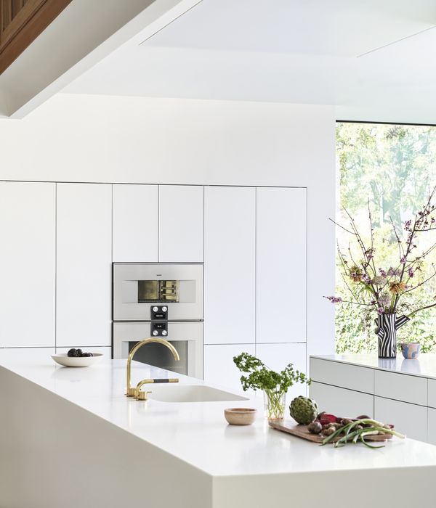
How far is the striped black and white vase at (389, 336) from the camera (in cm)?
475.8
